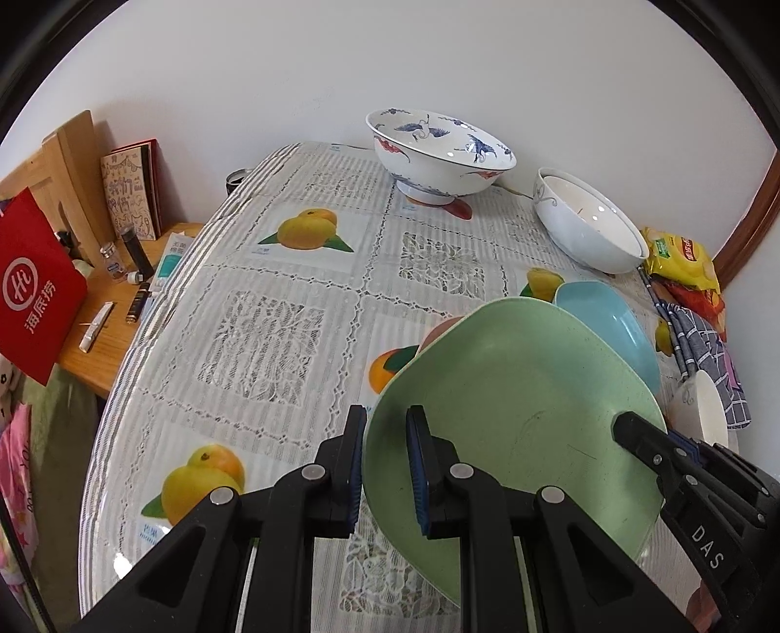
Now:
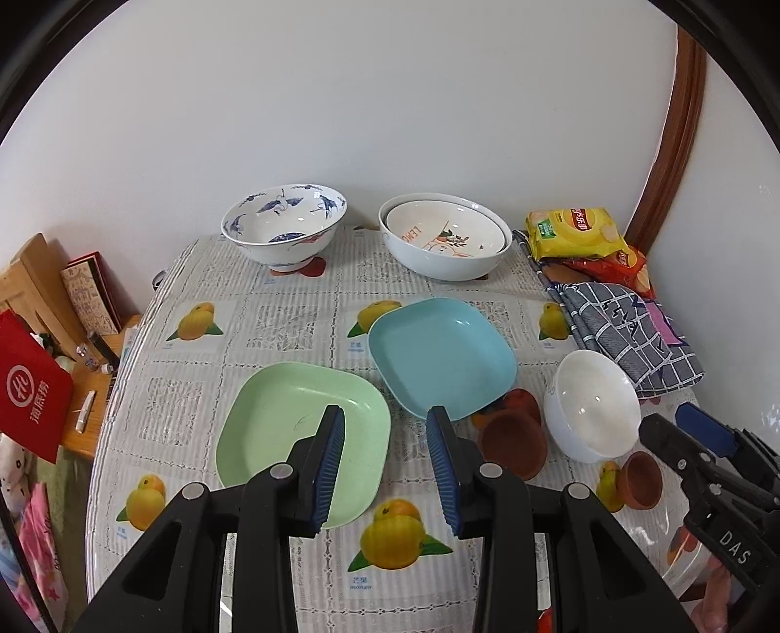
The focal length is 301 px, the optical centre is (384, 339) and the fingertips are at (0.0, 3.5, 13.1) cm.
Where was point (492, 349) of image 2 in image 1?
[640, 350]
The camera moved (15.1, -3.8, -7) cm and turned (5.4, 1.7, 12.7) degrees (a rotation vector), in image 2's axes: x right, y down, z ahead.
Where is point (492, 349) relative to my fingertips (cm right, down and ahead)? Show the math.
Same point in image 1: (640, 350)
Lens distortion: too large to triangulate
Depth by eye ≈ 32.3 cm
Right of the camera ≈ 12.1 cm
Down from the camera ≈ 1.2 cm
Offset = (right, down, depth) − fingertips = (12.1, 1.2, 32.3) − (0.0, 3.5, 13.1) = (12.1, -2.3, 19.2) cm
Between the fingers? no
